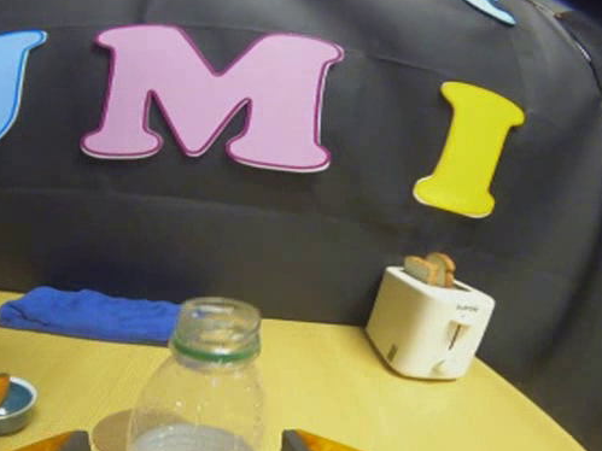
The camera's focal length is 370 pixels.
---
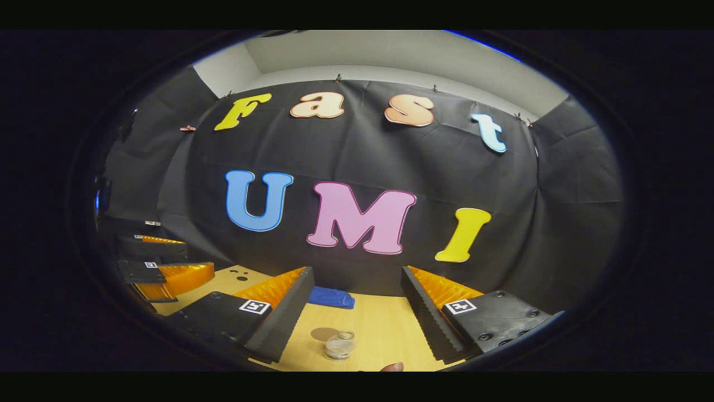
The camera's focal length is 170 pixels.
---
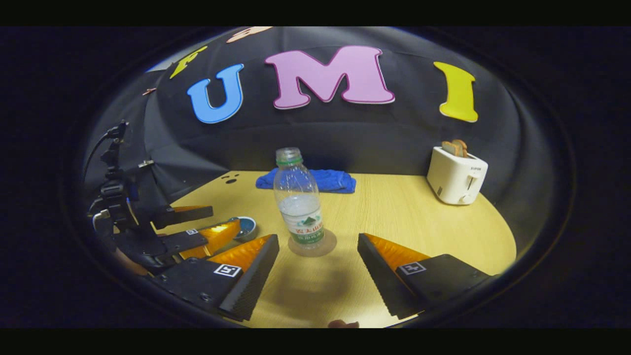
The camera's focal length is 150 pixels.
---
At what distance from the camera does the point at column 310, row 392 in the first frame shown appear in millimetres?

I'd say 406 mm.

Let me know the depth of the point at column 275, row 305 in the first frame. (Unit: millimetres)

Looks like 628 mm.

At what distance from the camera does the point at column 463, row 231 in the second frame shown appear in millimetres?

Approximately 584 mm.

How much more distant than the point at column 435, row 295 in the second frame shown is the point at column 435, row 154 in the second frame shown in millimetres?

The gap is 438 mm.

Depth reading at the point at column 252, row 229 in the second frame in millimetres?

It's roughly 623 mm from the lens.

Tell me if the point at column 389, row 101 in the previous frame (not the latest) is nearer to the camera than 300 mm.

No.

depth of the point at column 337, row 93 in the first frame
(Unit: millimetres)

540 mm.

